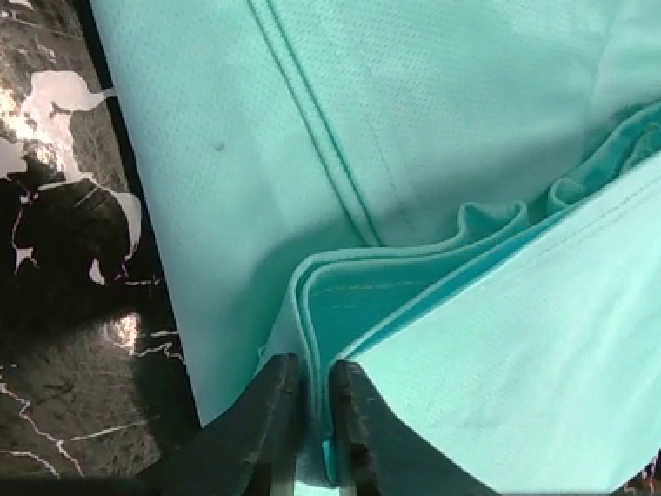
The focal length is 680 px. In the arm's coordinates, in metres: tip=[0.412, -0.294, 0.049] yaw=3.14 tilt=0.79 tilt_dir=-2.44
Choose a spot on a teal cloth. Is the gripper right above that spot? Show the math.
Teal cloth: pixel (435, 100)
Spot straight below the gripper: (309, 372)
Offset right in the picture ≈ 0.058 m
Offset up in the picture ≈ 0.053 m
Picture right, in the arm's axes = (cos(yaw), sin(yaw)) = (cos(3.14), sin(3.14)) = (-1.000, 0.002)
Picture up, in the arm's axes = (-sin(yaw), cos(yaw)) = (-0.002, -1.000)
Move = offset right * picture right + offset up * picture up = 0.058 * (-1.000, 0.002) + 0.053 * (-0.002, -1.000) = (-0.058, -0.053) m
Target = tip + move = (0.412, -0.294) + (-0.058, -0.053) = (0.354, -0.347) m
Distance to move = sqrt((-0.058)^2 + (-0.053)^2) = 0.079 m
Lined up (within 0.02 m)? 0.079 >= 0.02, so no
